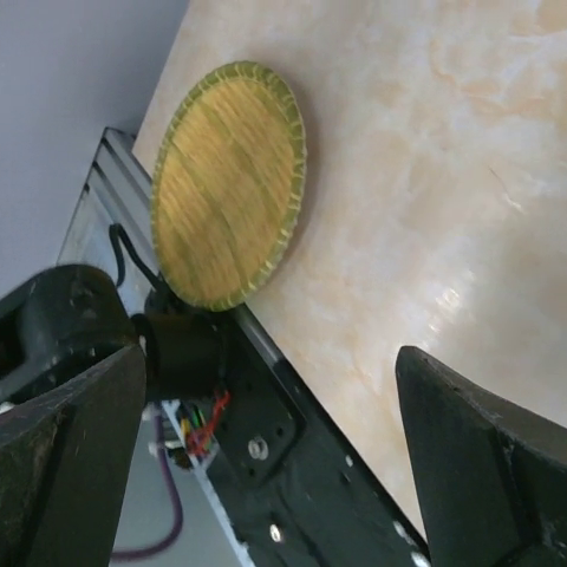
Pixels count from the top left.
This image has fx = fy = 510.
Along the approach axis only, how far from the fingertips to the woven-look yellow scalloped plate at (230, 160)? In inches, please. 9.4 in
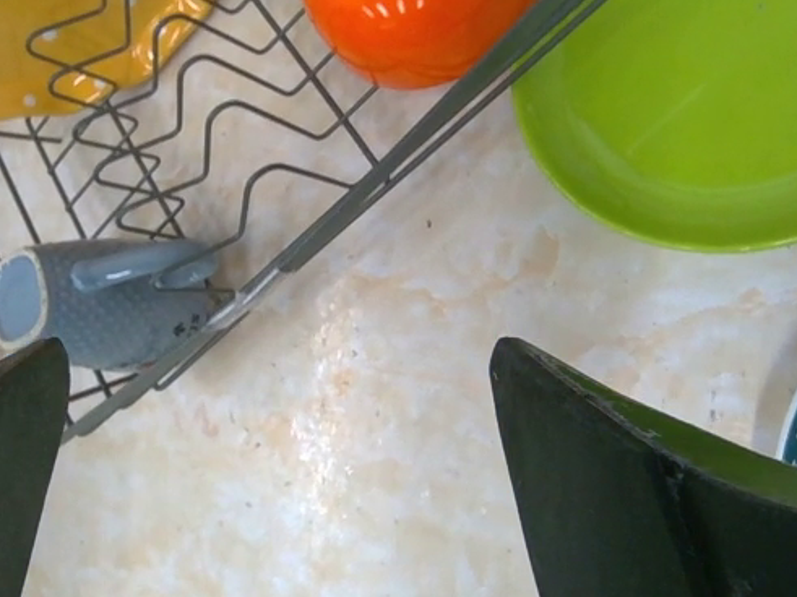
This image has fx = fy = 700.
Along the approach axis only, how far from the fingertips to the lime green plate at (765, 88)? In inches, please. 5.1 in
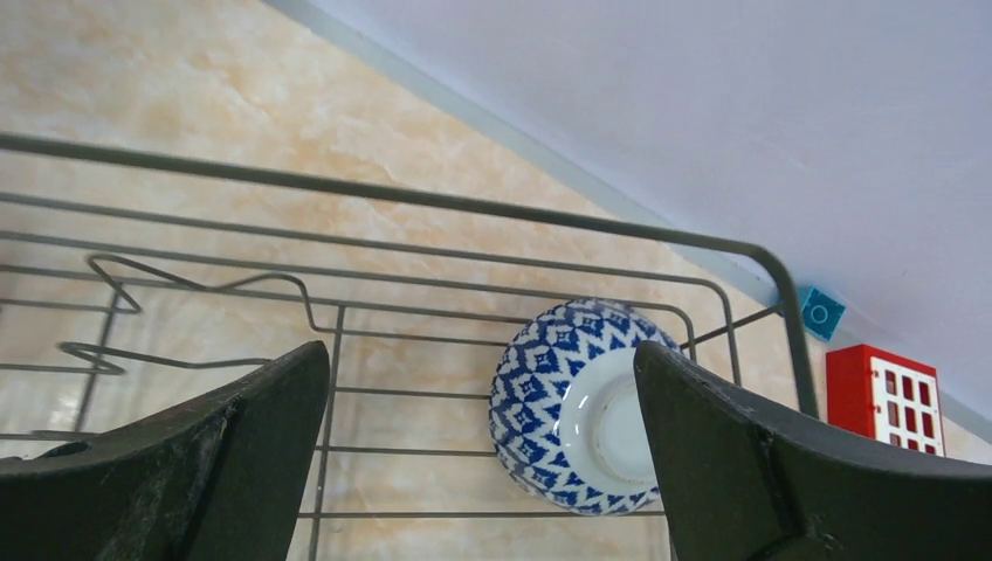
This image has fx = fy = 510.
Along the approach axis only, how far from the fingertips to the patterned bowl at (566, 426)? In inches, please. 0.7 in
